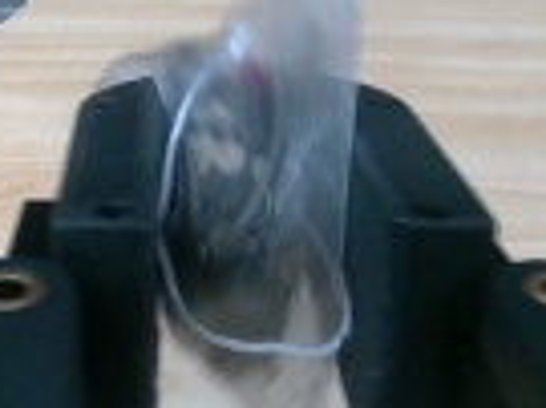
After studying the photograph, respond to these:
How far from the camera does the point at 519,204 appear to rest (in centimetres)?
27.4

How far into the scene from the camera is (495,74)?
1.017ft

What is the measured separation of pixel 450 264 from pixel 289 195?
19 millimetres

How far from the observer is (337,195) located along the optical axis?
90mm

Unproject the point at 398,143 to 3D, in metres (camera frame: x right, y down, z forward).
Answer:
(0.012, -0.006, 0.091)

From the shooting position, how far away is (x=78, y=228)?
7.4cm

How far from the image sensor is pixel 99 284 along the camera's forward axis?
7.5cm

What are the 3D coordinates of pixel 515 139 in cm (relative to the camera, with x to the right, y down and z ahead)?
(7.5, -2.1, 29.1)

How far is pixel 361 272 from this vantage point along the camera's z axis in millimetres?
85

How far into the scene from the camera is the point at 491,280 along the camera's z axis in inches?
3.03

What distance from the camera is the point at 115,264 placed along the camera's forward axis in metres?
0.07
